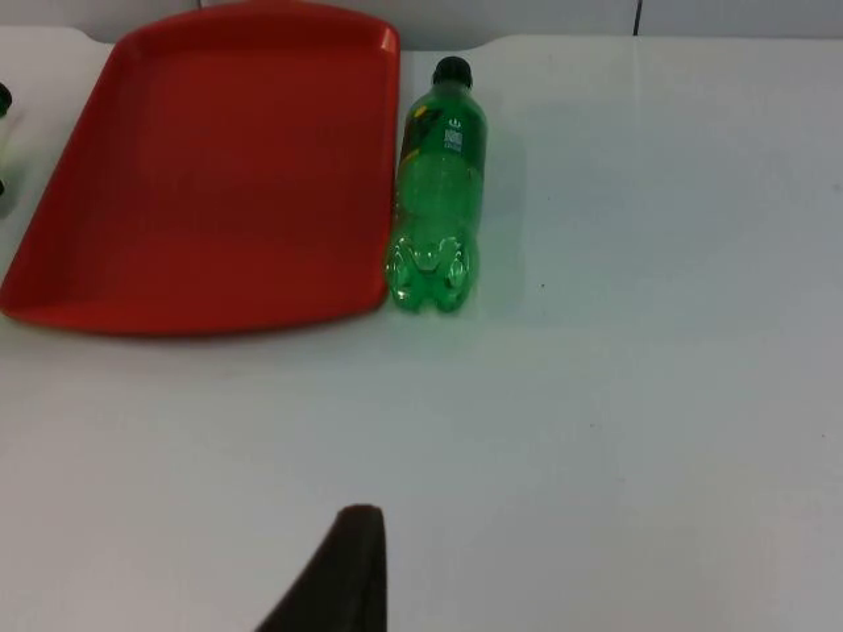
the bottle located at (437, 198) width (millimeters)	58
the bottle located at (437, 198) observed depth (millimeters)	507
